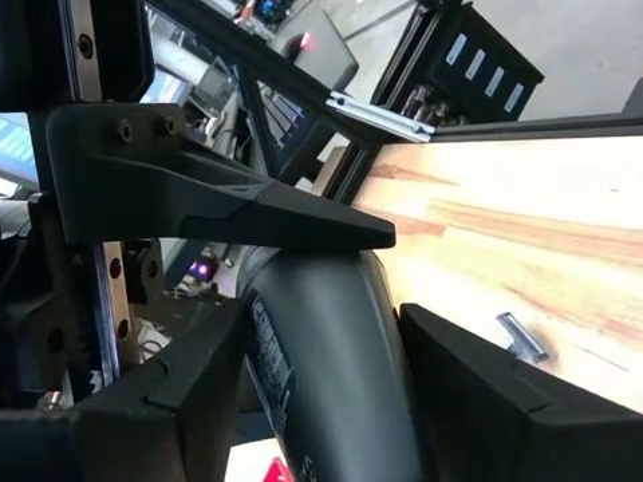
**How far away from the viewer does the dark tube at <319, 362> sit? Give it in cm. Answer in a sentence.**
The depth of the dark tube at <319, 362> is 8.1 cm.

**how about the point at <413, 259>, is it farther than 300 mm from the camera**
Yes.

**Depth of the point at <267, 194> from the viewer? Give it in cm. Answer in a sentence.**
The depth of the point at <267, 194> is 10.2 cm.

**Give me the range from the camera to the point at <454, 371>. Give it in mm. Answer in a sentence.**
Measured from the camera, the point at <454, 371> is 79 mm away.

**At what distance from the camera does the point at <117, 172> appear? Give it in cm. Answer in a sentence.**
The range from the camera to the point at <117, 172> is 8.9 cm.

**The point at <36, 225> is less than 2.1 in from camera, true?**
No.

